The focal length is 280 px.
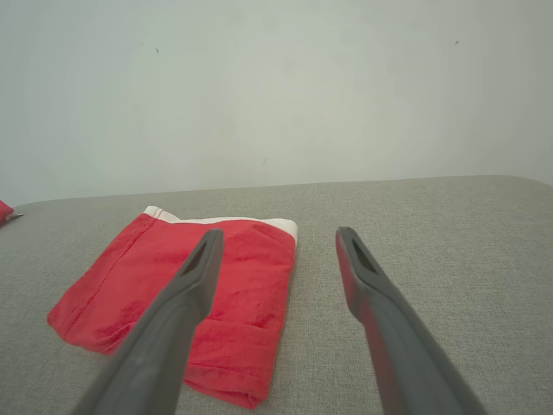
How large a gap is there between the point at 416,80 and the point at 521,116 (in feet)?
0.739

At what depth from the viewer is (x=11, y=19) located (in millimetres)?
616

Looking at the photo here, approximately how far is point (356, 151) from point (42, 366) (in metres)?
0.594

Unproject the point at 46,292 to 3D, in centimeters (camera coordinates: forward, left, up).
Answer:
(29.5, 24.4, -9.0)

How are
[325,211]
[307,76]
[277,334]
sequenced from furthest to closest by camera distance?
[307,76], [325,211], [277,334]

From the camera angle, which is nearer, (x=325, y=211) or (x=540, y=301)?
(x=540, y=301)

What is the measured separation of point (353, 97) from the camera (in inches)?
22.64

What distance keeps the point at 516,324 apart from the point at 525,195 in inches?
10.34

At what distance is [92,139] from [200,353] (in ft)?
2.288

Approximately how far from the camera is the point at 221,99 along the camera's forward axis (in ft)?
2.023

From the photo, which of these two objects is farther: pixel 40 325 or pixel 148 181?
pixel 148 181

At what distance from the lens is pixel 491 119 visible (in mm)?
549

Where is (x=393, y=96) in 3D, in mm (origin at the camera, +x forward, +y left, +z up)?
(563, -233, 220)

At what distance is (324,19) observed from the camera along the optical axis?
532 millimetres

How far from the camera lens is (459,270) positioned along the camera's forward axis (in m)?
0.250

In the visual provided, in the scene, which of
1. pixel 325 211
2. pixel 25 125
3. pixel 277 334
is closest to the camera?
pixel 277 334

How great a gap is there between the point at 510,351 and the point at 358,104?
1.660 feet

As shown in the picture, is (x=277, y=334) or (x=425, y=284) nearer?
(x=277, y=334)

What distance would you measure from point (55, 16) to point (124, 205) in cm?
45.3

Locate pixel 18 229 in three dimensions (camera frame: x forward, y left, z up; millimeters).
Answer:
(453, 414, -34)

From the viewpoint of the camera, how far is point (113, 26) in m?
0.592

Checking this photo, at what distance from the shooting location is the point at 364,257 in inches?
3.66

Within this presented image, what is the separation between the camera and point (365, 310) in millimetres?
78
